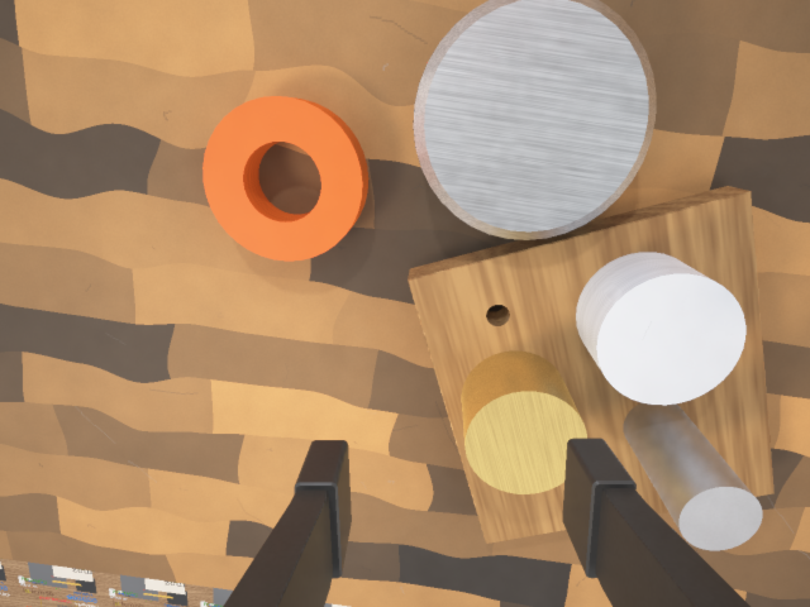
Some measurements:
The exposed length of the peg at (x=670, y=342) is 3.2 centimetres.
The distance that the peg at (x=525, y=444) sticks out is 3.6 centimetres.
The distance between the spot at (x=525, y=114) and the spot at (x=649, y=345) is 9.5 centimetres.
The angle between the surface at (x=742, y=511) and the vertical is 90 deg.
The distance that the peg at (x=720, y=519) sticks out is 5.9 centimetres.
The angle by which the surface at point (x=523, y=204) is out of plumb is 90 deg.
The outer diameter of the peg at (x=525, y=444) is 4.7 centimetres.
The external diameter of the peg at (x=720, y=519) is 2.8 centimetres.
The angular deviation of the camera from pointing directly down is 20 deg.
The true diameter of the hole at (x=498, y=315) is 1.0 centimetres.
